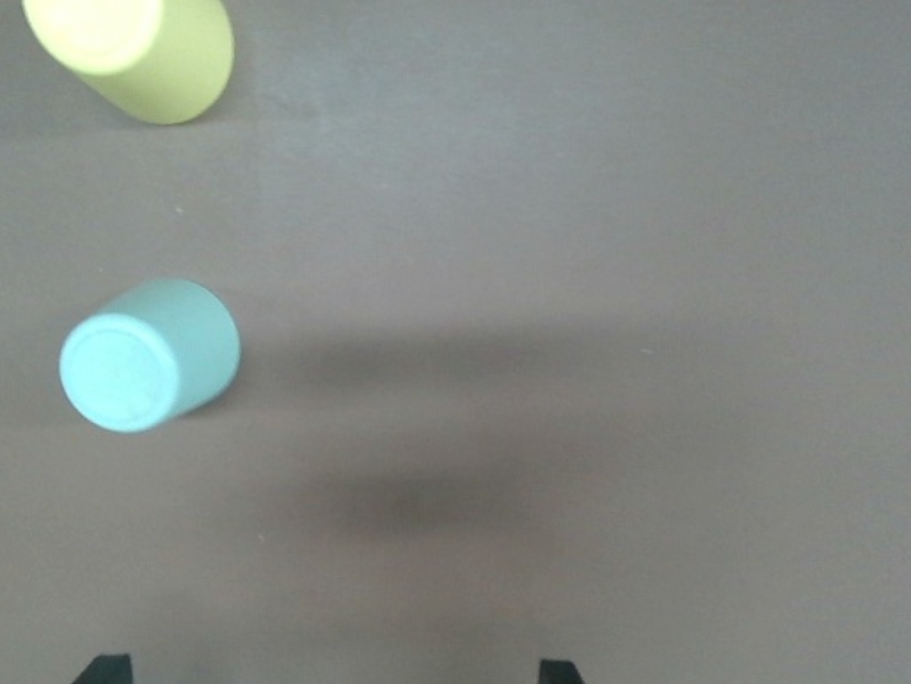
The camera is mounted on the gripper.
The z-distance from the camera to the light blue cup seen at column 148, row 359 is 30.8 cm.
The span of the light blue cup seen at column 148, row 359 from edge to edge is 6.3 cm.
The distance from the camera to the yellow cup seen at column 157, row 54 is 28.7 cm.
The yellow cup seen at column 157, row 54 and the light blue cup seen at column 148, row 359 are 12.9 cm apart.
